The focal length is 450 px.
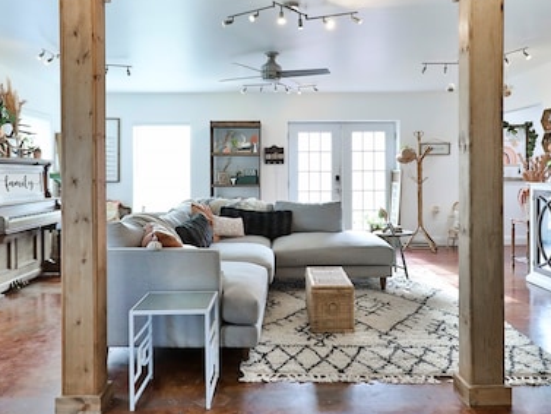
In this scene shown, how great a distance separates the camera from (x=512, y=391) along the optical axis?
2.47 metres

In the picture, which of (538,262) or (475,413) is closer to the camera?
(475,413)

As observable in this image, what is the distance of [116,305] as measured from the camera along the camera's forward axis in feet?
9.61

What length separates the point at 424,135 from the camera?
7.16 m

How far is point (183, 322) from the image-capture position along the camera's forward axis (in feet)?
9.34

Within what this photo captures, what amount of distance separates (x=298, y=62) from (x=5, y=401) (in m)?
4.13

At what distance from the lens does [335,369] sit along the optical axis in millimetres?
2811

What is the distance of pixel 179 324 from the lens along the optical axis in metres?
2.85

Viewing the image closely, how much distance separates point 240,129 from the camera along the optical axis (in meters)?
7.18

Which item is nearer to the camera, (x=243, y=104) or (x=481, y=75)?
(x=481, y=75)

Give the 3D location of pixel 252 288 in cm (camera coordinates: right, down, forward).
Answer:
(-15, 53, 300)

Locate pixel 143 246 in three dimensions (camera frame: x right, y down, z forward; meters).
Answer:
(-0.89, 0.26, 3.13)

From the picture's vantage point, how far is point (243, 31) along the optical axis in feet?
13.2

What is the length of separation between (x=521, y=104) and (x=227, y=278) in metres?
4.66

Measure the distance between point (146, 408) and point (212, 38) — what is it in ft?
10.5

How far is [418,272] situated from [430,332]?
2.02 meters

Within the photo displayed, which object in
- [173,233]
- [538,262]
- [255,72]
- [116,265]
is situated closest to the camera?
[116,265]

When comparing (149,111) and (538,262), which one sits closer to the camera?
(538,262)

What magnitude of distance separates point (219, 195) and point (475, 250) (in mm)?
5325

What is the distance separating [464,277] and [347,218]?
16.2ft

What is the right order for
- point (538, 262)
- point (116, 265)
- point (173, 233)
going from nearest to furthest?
point (116, 265)
point (173, 233)
point (538, 262)

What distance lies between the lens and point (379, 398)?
8.14ft

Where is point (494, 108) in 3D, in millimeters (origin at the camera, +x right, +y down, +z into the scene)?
(1157, -517, 2294)
